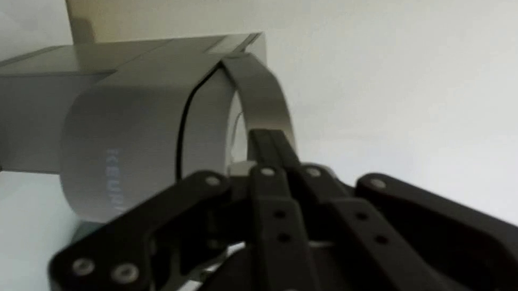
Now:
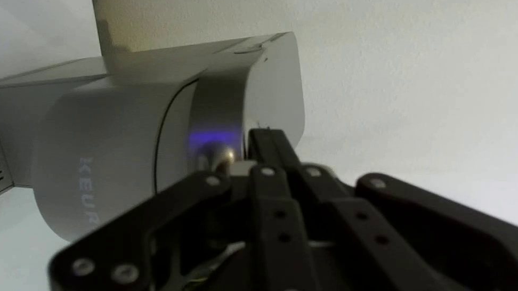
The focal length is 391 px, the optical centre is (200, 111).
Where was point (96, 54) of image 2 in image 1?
[69, 37]
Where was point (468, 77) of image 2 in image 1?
[400, 58]
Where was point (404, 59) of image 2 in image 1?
[349, 41]
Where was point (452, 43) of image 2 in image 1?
[389, 28]
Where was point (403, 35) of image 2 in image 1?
[349, 19]
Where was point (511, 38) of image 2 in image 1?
[436, 26]
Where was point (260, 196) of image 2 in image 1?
on the gripper
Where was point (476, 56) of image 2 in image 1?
[408, 40]
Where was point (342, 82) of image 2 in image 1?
[295, 59]
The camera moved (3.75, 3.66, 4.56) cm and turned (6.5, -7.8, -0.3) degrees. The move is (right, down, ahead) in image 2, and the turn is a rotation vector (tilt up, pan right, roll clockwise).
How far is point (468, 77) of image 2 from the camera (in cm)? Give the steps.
Same point in image 1: (400, 58)
Lens distortion: small
With the camera's turn undone = (400, 58) rotated by (-6.5, 7.8, 0.3) degrees = (471, 101)
Disparity in y = 101 - 77 = 24 px
Pixels from centre = 101 - 111 = -10 px
Depth = (focal length * move down - pixels from centre * move ahead) / disparity = (391 * 3.66 - (-10) * 4.56) / 24 = (1431.06 - (-45.6)) / 24 = 1476.66 / 24 = 61.5 cm
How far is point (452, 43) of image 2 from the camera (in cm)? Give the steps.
Same point in image 1: (389, 28)
Lens distortion: small
With the camera's turn undone = (389, 28) rotated by (-6.5, 7.8, 0.3) degrees = (456, 70)
Disparity in y = 70 - 43 = 27 px
Pixels from centre = 70 - 111 = -41 px
Depth = (focal length * move down - pixels from centre * move ahead) / disparity = (391 * 3.66 - (-41) * 4.56) / 27 = (1431.06 - (-186.96)) / 27 = 1618.02 / 27 = 59.9 cm
